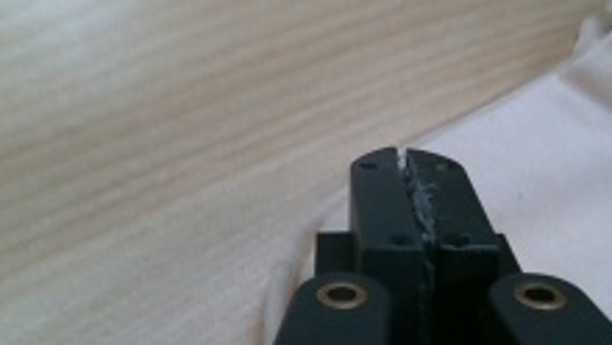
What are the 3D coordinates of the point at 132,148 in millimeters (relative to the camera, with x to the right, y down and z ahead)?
(-37, -5, 133)

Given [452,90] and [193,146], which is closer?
[193,146]

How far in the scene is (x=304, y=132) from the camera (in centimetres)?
14.4

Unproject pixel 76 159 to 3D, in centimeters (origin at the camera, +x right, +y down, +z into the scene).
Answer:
(-4.8, -0.3, 12.9)

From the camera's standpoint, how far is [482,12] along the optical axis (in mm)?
183

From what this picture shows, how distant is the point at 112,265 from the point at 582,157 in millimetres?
116

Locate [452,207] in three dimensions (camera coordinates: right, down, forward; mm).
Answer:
(22, 5, 88)

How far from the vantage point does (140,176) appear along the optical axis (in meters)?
0.13

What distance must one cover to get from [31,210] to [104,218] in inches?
0.53

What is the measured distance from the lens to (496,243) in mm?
78

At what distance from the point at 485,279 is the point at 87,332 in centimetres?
7.1

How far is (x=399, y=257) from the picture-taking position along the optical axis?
0.258 feet

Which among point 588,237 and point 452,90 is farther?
point 452,90

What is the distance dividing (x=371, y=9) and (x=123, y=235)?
0.315 feet

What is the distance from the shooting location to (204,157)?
0.14m

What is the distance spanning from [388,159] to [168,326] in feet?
0.17

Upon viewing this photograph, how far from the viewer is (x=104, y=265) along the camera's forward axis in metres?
0.12

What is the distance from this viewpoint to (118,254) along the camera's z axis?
0.389ft

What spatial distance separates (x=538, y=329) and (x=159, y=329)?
2.81 inches

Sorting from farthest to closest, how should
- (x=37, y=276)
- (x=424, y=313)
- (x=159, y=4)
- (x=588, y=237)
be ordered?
(x=159, y=4) > (x=588, y=237) > (x=37, y=276) > (x=424, y=313)

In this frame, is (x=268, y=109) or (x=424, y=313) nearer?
(x=424, y=313)

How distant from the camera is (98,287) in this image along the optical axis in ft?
0.38

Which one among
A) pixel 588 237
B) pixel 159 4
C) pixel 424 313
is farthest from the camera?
pixel 159 4
